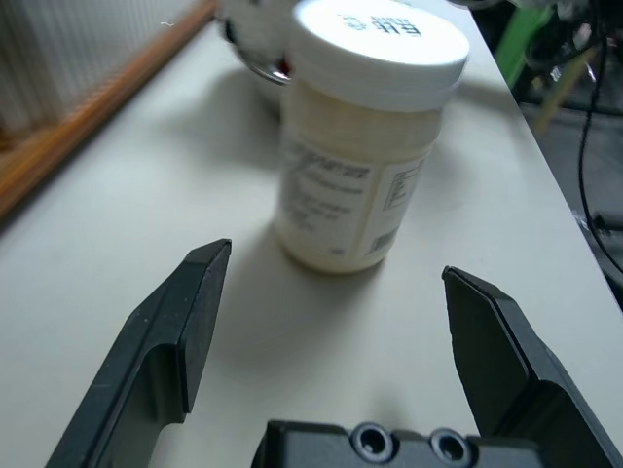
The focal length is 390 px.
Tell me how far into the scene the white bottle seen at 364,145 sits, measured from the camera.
The white bottle seen at 364,145 sits about 129 mm away.
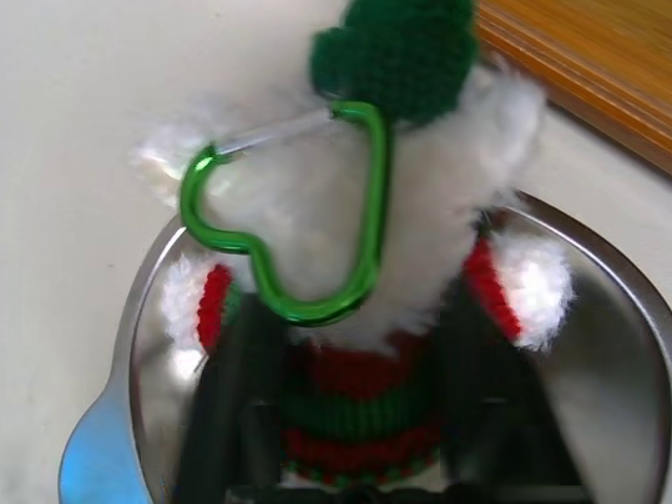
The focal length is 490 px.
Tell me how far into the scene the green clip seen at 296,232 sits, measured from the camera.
The green clip seen at 296,232 sits about 78 mm away.
